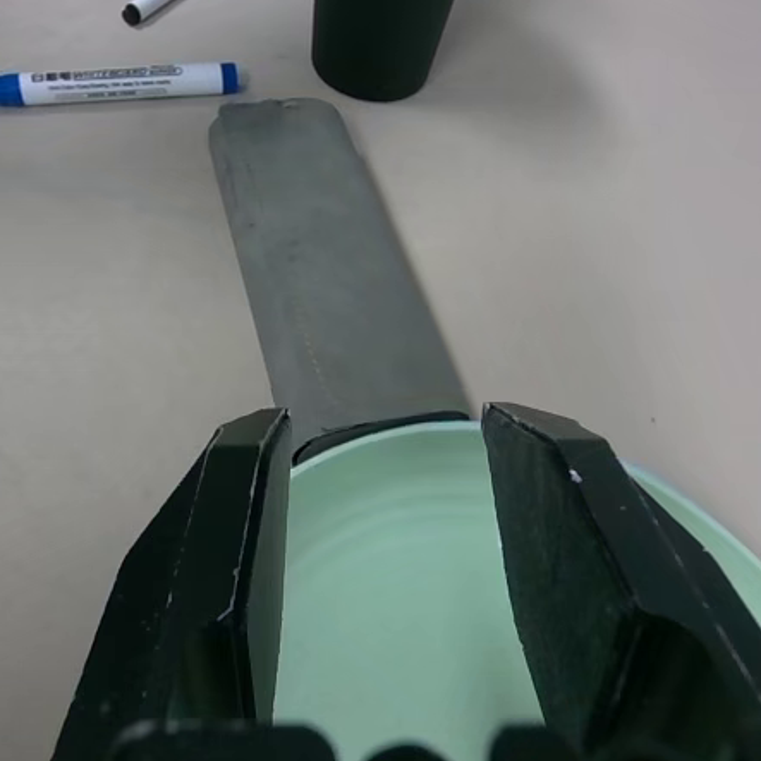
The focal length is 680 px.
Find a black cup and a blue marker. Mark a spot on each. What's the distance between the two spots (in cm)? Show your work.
Black cup: pixel (383, 0), depth ≈ 25.2 cm
Blue marker: pixel (193, 78), depth ≈ 27.1 cm
Offset in the image plane ≈ 7.8 cm
Depth offset = 27.1 - 25.2 = 1.9 cm
Total distance = sqrt(offset in the image plane^2 + depth offset^2) = sqrt(7.8^2 + 1.9^2) = 8.0 cm
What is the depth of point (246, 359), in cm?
21.6
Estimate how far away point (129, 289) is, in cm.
22.5
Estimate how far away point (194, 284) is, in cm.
22.9
